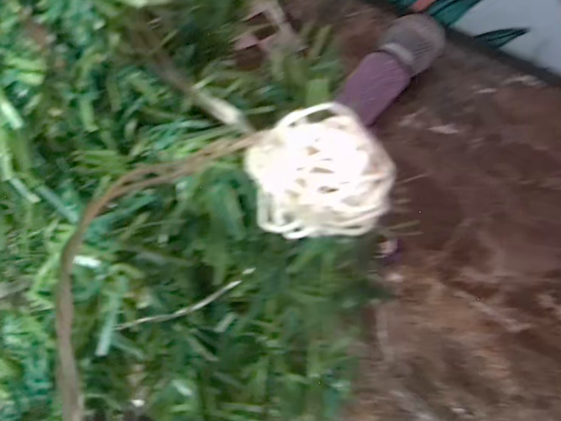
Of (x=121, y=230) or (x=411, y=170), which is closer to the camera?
(x=121, y=230)

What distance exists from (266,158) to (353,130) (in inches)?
1.03

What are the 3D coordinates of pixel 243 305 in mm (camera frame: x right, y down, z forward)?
(-15, 34, 208)

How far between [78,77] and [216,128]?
50mm

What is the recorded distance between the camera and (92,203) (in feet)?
0.494

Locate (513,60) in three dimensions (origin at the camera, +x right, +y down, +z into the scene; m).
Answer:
(0.206, -0.136, 0.576)

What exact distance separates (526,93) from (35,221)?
0.493 metres

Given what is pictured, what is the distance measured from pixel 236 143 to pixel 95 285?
62 mm

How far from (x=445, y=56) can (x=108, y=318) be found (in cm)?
47.7

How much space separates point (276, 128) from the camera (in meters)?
0.170

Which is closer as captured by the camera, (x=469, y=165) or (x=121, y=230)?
(x=121, y=230)

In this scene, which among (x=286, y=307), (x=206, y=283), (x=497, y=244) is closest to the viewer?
(x=206, y=283)

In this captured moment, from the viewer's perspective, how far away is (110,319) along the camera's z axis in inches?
6.66

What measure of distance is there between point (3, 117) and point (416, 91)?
0.461 metres

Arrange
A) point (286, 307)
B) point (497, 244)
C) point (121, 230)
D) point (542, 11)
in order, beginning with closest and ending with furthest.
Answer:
point (121, 230), point (286, 307), point (497, 244), point (542, 11)

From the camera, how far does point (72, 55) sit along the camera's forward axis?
13.3 centimetres

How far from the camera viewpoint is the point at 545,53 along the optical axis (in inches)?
22.94

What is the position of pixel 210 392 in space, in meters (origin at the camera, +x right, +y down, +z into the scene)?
(-0.030, 0.068, 0.220)

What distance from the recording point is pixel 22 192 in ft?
0.479

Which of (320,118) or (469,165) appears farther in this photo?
(469,165)

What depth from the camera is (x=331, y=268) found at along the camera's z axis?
0.213m

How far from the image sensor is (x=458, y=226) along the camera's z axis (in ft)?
1.596

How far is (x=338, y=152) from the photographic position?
0.541ft
